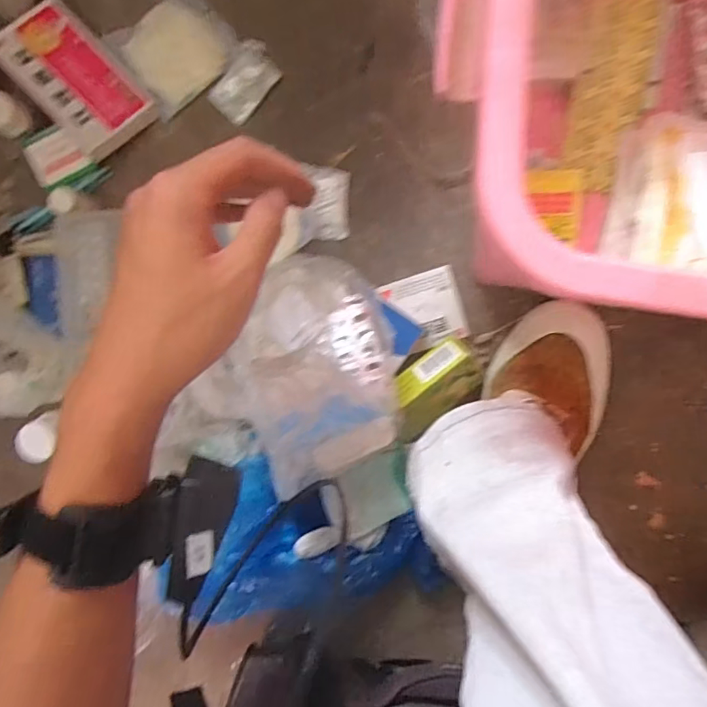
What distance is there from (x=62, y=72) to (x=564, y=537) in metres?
0.572

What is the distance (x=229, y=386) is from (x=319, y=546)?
0.592ft

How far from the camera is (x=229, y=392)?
0.447 metres

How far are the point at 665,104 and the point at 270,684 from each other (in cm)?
61.0

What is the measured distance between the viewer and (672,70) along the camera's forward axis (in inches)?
18.25

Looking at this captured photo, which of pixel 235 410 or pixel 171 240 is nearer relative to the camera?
pixel 171 240

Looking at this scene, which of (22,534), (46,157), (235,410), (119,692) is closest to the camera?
(22,534)

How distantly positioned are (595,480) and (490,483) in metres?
0.224

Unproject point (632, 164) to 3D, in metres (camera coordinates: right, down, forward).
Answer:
(0.233, -0.158, 0.451)

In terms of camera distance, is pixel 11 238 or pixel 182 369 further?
pixel 11 238

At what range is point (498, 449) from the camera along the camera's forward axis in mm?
360

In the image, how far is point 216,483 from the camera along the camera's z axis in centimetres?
26.1

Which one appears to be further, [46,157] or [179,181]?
[46,157]

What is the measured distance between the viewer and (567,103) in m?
0.460

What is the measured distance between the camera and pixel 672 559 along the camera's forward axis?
0.514 m

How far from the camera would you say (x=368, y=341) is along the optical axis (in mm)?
463

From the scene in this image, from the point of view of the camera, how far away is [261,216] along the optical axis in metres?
0.254

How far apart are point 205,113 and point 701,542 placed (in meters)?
0.644

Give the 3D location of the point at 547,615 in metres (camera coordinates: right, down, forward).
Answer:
(0.084, 0.115, 0.227)

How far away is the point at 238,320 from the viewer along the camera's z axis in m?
0.246

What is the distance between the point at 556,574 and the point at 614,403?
31.0 centimetres

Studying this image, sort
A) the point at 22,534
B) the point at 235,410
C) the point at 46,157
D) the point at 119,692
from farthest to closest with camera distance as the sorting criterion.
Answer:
1. the point at 46,157
2. the point at 235,410
3. the point at 119,692
4. the point at 22,534

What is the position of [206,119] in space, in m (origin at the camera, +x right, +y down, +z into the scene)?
(-0.146, -0.231, 0.520)
